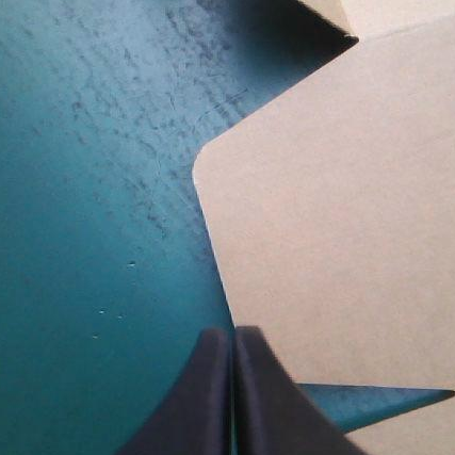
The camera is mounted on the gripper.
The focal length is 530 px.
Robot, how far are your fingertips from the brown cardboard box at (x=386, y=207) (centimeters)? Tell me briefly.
About 18.2 centimetres.
